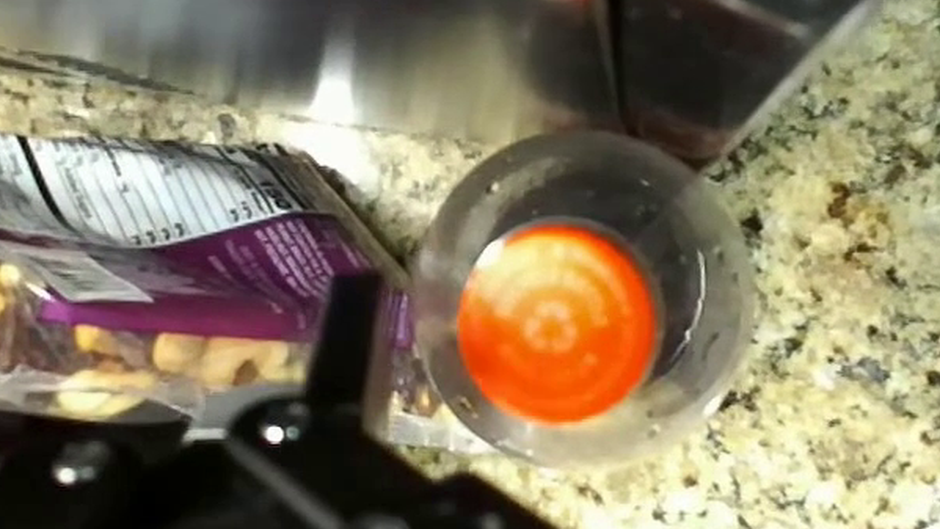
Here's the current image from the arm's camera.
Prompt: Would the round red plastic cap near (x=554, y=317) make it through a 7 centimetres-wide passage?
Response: Yes.

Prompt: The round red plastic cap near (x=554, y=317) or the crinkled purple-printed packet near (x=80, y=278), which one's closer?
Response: The round red plastic cap.

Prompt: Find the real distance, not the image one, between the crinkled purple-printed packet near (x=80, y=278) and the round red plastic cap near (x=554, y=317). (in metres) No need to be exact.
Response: 0.15 metres.

